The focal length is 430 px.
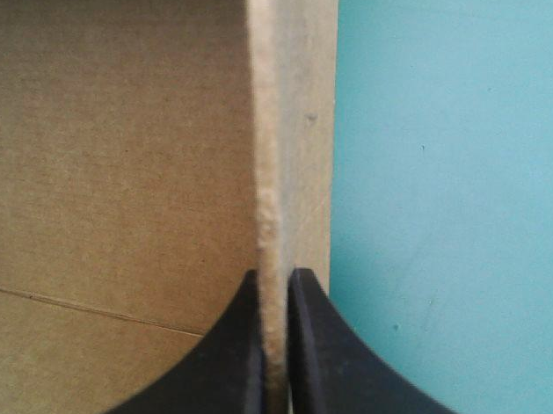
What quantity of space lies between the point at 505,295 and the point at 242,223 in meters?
0.27

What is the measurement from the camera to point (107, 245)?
22.6cm

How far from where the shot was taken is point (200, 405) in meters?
0.06

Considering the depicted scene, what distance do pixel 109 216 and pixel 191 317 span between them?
6.7 cm

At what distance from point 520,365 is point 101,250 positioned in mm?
330

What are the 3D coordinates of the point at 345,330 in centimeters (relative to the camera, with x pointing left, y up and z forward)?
(-1.4, -2.5, 8.8)

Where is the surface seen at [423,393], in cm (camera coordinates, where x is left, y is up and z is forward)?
(-2.2, -2.8, 6.8)

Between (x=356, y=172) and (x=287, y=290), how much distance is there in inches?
13.46

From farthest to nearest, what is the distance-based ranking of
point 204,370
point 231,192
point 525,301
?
1. point 525,301
2. point 231,192
3. point 204,370

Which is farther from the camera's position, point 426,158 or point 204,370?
point 426,158

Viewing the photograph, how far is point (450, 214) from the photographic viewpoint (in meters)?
0.40

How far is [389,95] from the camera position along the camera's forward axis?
45.1cm

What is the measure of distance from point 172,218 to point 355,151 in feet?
0.88

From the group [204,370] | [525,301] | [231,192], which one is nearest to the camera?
[204,370]

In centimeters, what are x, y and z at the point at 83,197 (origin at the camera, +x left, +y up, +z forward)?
(9.8, 0.5, 22.1)

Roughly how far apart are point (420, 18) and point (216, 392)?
19.60 inches

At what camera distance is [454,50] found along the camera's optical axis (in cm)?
45.1

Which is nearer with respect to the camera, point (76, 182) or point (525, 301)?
point (76, 182)

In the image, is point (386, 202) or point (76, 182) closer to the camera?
point (76, 182)

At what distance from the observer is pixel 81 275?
232 mm

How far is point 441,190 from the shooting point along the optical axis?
41.0 centimetres

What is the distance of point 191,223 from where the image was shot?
0.22 meters

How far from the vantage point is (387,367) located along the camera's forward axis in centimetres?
7.6
